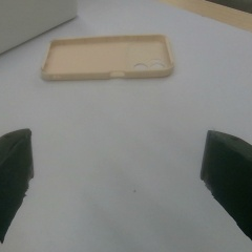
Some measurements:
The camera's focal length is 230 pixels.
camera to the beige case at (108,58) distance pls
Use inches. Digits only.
11.9
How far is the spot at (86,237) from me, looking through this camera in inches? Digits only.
6.7
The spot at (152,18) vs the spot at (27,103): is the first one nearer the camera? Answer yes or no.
No.
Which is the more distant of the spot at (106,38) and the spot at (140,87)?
spot at (106,38)
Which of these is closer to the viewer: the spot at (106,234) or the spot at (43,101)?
spot at (106,234)
